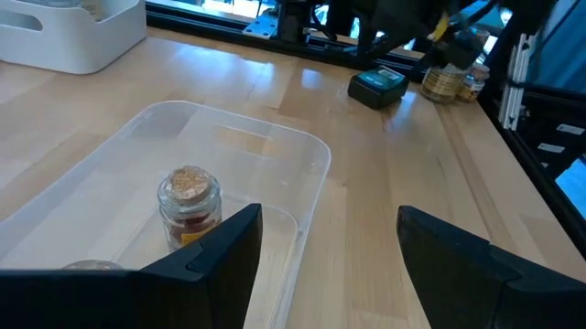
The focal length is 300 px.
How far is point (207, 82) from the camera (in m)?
0.42
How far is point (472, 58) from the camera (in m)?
0.34
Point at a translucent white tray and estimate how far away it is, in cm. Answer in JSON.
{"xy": [90, 219], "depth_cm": 23.0}
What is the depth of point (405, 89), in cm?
45.8
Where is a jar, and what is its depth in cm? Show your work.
Position in the image: (188, 193)
Opposite edges: (160, 212), (220, 198)
Size in pixels = sqrt((220 - 160)^2 + (212 - 198)^2) = 62 px
Real size ≈ 3.8 cm
Distance = focal length * real size / size in pixels = 300 * 3.8 / 62 = 18.4 cm
